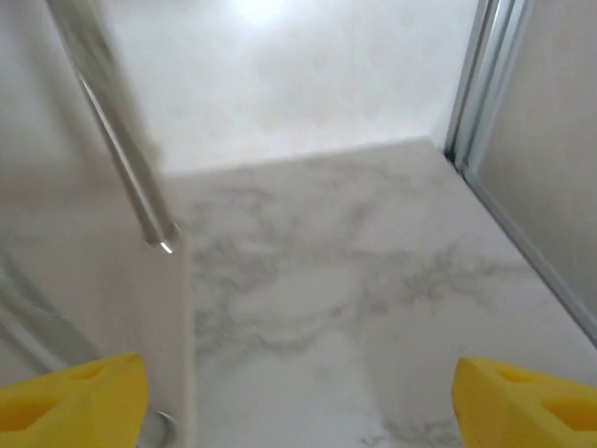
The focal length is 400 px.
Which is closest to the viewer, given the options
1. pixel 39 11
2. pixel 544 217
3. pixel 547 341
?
pixel 547 341

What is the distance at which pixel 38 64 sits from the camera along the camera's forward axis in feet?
1.252

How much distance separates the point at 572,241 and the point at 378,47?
28.1 centimetres

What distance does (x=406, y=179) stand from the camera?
1.568 ft

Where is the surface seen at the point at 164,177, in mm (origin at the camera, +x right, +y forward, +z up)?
(-166, 497, 58)

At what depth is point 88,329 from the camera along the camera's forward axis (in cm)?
27.1

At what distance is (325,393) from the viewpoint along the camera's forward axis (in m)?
0.301

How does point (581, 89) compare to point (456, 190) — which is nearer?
point (581, 89)

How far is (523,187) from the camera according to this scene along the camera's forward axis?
1.477ft

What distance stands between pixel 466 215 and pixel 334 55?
0.733 ft

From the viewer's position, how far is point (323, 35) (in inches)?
16.40

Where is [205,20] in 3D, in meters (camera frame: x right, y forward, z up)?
(-0.089, 0.385, 0.196)

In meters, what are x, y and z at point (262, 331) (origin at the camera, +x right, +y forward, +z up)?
(-0.031, 0.340, -0.091)

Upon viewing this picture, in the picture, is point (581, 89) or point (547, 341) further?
point (581, 89)

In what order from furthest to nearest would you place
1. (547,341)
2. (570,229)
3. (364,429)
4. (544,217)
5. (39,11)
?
(544,217) > (570,229) > (39,11) > (547,341) > (364,429)

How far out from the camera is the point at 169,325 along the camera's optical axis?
0.271 m

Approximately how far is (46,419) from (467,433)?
81mm

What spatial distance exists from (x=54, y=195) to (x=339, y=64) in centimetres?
36.9

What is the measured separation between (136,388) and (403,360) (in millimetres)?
267

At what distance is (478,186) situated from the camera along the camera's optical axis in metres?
0.515

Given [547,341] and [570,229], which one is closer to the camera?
[547,341]

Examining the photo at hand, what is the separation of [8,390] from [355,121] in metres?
0.470

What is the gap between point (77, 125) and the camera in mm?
432
